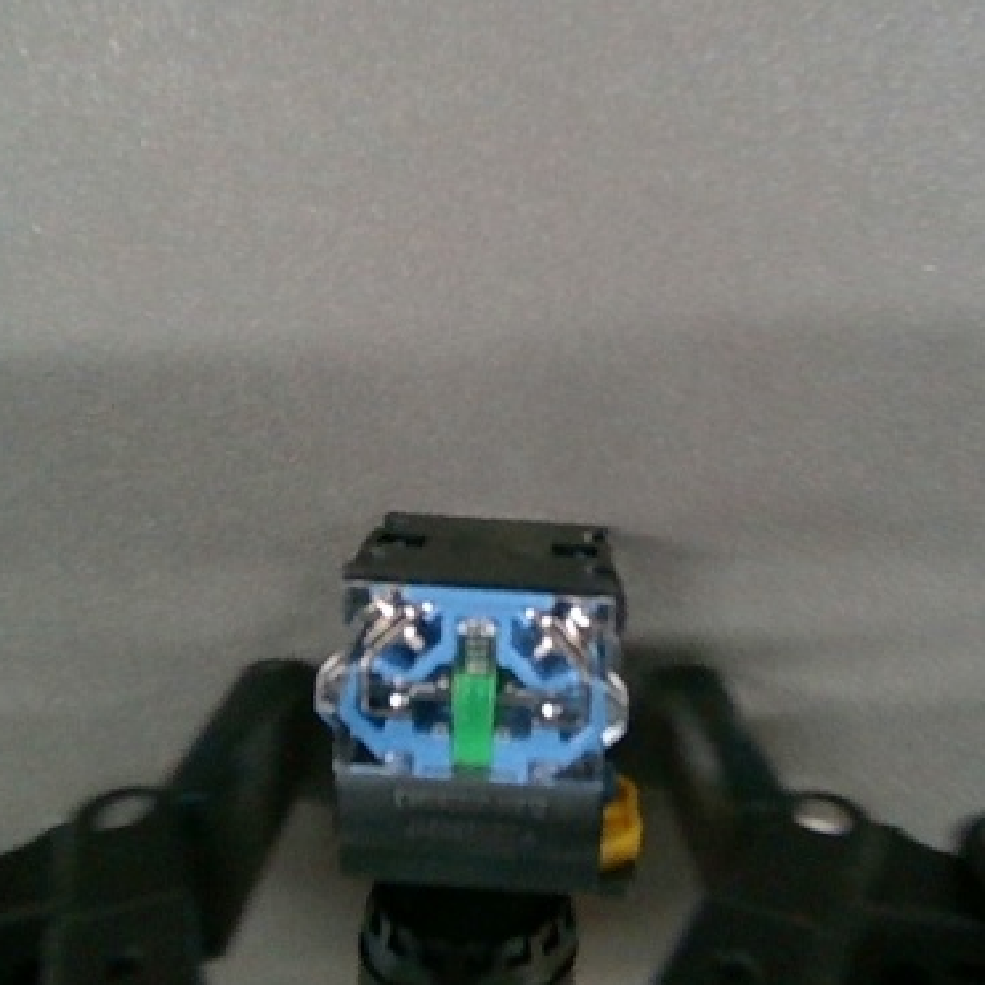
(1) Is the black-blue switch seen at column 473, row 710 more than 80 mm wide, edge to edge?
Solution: no
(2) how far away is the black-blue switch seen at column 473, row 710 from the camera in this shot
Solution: That's 122 mm.
